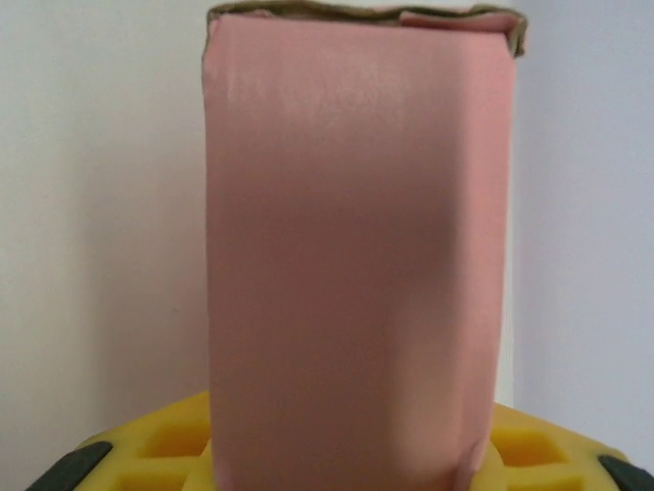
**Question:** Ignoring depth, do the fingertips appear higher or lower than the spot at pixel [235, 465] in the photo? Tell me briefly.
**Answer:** The fingertips are higher in the photo.

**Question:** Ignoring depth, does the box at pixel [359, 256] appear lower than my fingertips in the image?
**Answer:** No.

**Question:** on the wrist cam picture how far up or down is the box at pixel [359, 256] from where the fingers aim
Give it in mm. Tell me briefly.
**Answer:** Estimate: 49mm up.

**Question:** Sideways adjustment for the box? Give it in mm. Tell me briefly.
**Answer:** For the box: 3mm to the right.

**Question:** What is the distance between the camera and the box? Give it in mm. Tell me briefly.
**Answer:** I'd say 52mm.

